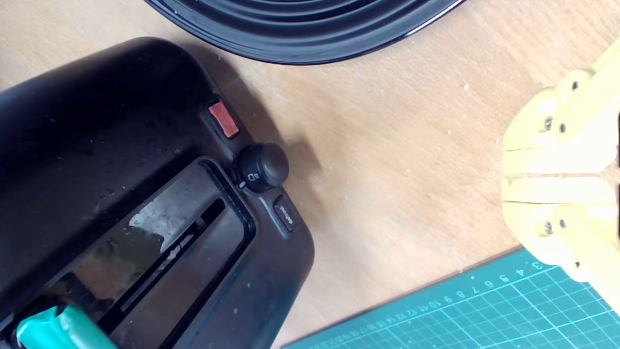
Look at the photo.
(1) The spot at pixel <378, 329> vs the spot at pixel <270, 22>: is the first one nearer the camera? (Y/N)
Solution: N.
(2) Can you see whether the spot at pixel <353, 155> or the spot at pixel <181, 178> is farther from the camera?
Solution: The spot at pixel <353, 155> is deeper.
(3) Work out how far the spot at pixel <307, 25> is from the camera's viewpoint.
Solution: Its depth is about 245 millimeters.
